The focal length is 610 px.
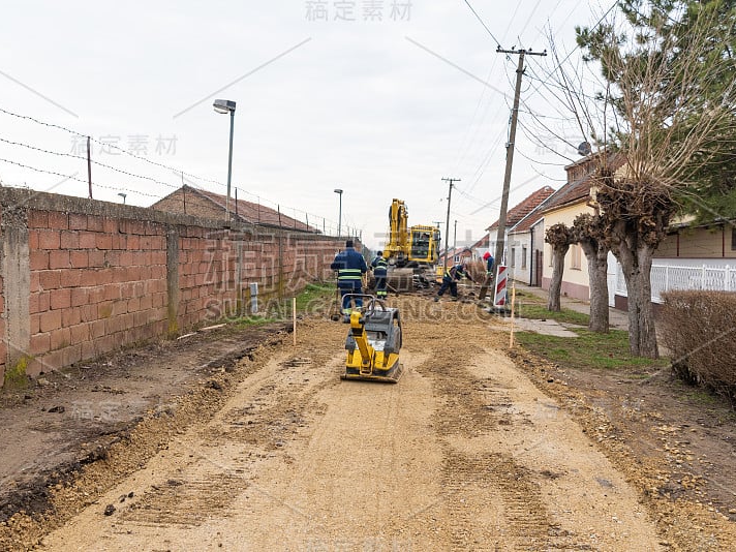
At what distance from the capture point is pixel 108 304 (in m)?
8.86

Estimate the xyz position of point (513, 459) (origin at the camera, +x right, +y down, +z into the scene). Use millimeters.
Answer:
(1255, 1587, 5325)

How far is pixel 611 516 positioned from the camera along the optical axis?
4.24m

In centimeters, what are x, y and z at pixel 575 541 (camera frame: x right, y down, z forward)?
(129, 166, 386)

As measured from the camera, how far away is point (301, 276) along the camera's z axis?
922 inches

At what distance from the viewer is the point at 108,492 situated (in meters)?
4.49

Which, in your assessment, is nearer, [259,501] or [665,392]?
[259,501]

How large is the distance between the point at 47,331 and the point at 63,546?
4342mm

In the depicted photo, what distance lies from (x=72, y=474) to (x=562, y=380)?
6369mm

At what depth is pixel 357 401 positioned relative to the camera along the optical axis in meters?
7.28

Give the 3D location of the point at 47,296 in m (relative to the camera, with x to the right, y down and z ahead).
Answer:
(-3.89, 0.24, 7.37)

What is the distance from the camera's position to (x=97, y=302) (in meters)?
8.57

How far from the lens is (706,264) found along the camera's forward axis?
55.0 feet

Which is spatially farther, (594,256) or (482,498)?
(594,256)

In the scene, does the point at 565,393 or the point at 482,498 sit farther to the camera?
the point at 565,393

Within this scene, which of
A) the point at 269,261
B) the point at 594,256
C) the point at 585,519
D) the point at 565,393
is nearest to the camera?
the point at 585,519

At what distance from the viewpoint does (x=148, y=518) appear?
404 cm

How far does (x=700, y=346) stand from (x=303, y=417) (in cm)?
502

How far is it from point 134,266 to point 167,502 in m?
6.09

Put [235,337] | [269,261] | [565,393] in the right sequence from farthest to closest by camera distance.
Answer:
[269,261], [235,337], [565,393]

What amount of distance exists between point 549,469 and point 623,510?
2.65 feet

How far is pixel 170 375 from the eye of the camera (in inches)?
322

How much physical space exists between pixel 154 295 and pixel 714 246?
14714 millimetres
